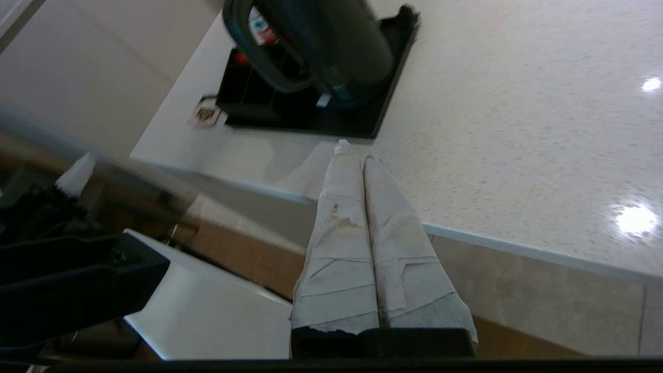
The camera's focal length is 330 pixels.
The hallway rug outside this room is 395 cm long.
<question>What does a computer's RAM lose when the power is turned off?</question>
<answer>The data stored in it</answer>
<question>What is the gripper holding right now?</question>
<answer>It doesn't appear to be holding anything, as its fingers are together with nothing between them.</answer>
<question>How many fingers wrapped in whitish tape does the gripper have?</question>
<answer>Two fingers</answer>
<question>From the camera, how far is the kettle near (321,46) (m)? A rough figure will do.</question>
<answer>Somewhere near 0.44 m.</answer>
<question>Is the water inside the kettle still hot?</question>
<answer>I can't tell from a photo whether any water in it is hot.</answer>
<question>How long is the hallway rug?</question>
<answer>The hallway rug is 395 cm long.</answer>
